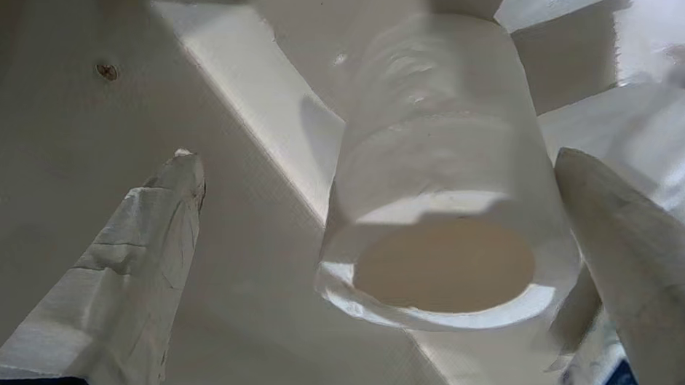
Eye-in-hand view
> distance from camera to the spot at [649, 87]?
0.177 m
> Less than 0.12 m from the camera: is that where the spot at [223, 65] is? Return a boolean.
False
